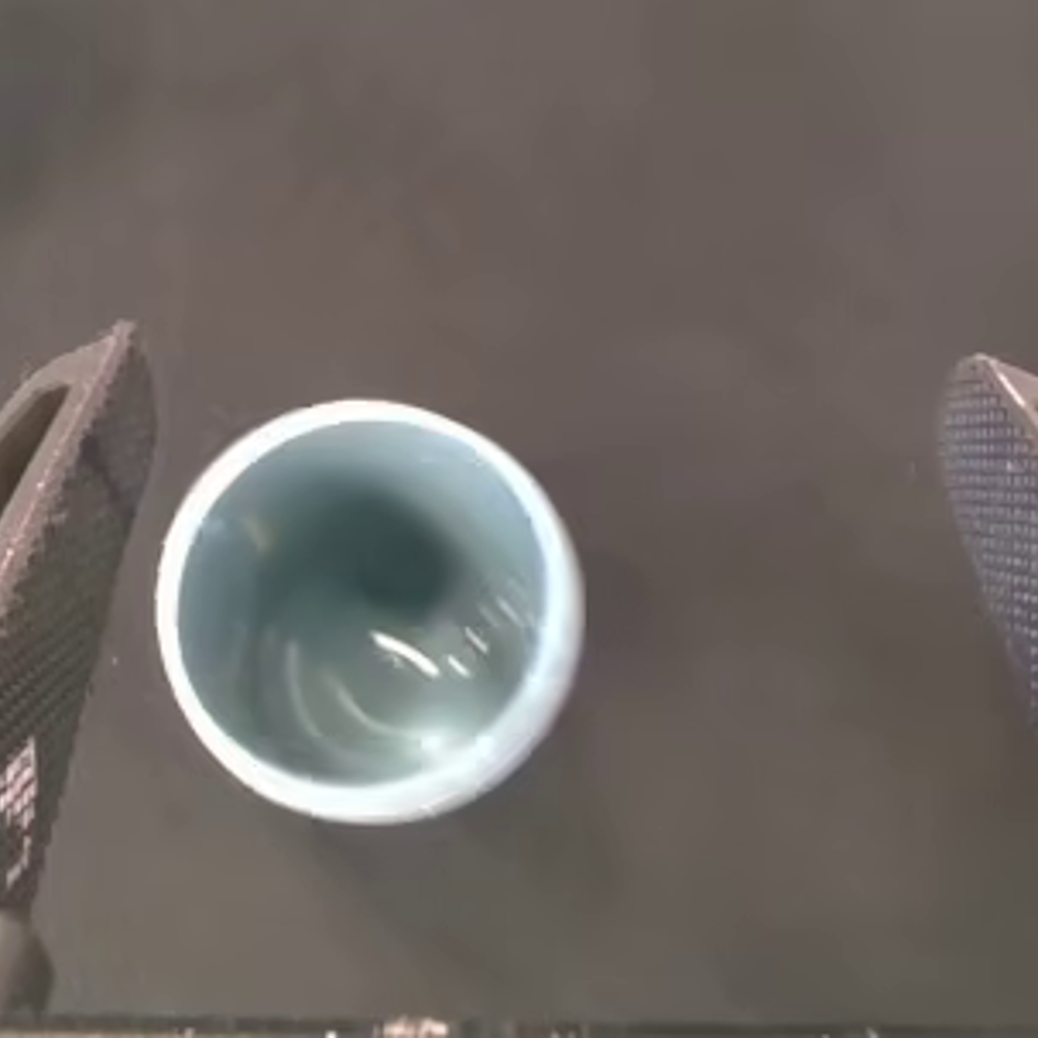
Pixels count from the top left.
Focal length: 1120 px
**Question:** is the light blue cup at (364, 577) thinner than 0.04m across
**Answer:** No.

**Question:** How far back from the lens is the light blue cup at (364, 577)? (Unit: m) Round it.
**Answer:** 0.29m.

